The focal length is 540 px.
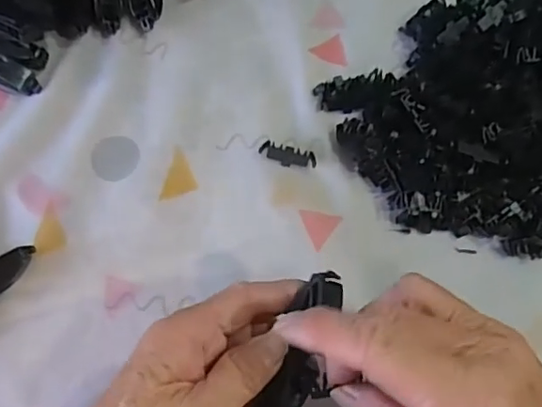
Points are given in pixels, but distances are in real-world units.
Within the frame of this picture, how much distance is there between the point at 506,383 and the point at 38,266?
27.1cm

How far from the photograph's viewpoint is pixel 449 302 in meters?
0.223

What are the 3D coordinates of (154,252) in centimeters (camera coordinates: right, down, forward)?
(-7.2, 3.1, 33.3)

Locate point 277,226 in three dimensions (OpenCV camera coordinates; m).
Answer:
(0.004, 0.014, 0.333)

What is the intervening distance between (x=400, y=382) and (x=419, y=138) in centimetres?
19.5

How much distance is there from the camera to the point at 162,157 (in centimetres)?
35.5

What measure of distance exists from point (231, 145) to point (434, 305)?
0.602 feet

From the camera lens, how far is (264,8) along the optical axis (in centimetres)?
39.2

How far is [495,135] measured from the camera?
33.4 centimetres

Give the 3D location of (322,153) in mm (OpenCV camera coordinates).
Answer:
(33, -32, 350)

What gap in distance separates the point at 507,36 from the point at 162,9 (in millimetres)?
235

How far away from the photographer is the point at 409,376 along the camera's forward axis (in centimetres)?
18.2

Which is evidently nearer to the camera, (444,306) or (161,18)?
(444,306)

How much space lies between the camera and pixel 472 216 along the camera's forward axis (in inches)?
12.90

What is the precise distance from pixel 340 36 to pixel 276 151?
4.03 inches

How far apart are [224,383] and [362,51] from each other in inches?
9.98

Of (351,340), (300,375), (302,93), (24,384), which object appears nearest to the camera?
(351,340)

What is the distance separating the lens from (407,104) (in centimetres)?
34.1

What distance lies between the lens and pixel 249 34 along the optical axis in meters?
0.388

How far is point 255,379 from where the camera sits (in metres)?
0.233

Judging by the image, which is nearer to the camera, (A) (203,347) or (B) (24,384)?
(A) (203,347)

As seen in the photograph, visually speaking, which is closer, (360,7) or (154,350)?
(154,350)

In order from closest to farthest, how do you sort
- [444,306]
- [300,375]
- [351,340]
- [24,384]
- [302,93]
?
1. [351,340]
2. [444,306]
3. [300,375]
4. [24,384]
5. [302,93]
